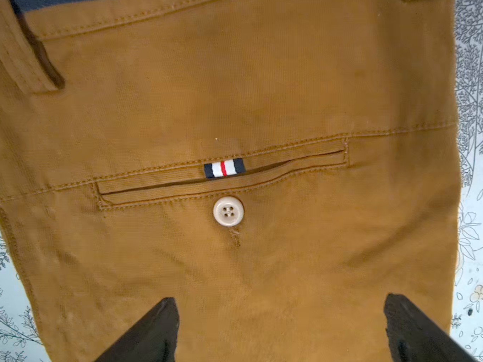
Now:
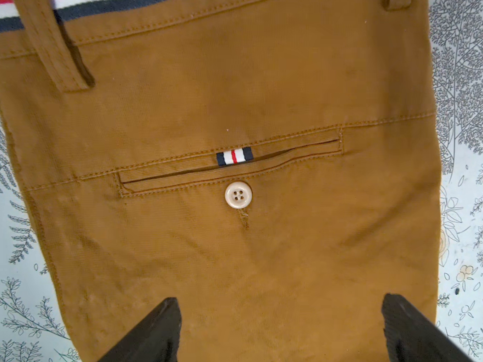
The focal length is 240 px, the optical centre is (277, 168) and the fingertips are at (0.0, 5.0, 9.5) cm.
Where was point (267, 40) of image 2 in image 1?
[262, 35]
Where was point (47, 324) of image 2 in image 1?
[32, 334]
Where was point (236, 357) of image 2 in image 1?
out of view
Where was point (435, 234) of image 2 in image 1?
[451, 258]
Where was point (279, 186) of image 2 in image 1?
[275, 201]
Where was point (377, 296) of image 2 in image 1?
[382, 320]
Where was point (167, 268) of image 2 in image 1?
[151, 287]
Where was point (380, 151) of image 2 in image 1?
[392, 165]
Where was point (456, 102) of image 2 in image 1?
[478, 107]
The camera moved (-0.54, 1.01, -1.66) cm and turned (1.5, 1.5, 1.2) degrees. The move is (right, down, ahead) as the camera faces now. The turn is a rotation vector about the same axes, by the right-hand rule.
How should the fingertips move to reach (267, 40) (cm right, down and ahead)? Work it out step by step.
In image 1: (262, 35)
Lens distortion: small, but non-square pixels can throw off triangulation
Depth ~ 13.2 cm
Right of the camera ~ -0.6 cm
Down from the camera ~ -6.6 cm
Offset = (right, down, depth) - fingertips = (-0.6, -6.6, 13.2) - (0.0, 5.0, 9.5) = (-0.6, -11.6, 3.7) cm
Would closing now pinch that exact spot? no
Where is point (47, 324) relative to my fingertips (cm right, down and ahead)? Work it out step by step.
In image 1: (32, 334)
Lens distortion: small
Corrected for the turn = (32, 334) rotated by (-1.5, -1.5, -1.2) degrees = (18, 354)
Parallax in y = 354 - 324 = 30 px
Pixels from centre = 354 - 168 = 186 px
Depth = (focal length * move down - pixels from centre * move ahead) / parallax = (240 * 1.01 - 186 * (-1.66)) / 30 = (242.4 - (-308.76)) / 30 = 551.16 / 30 = 18.4 cm
Right of the camera ~ -17.8 cm
Down from the camera ~ 11.3 cm
Offset = (right, down, depth) - fingertips = (-17.8, 11.3, 18.4) - (0.0, 5.0, 9.5) = (-17.8, 6.3, 8.9) cm
Would closing now pinch that exact spot? no
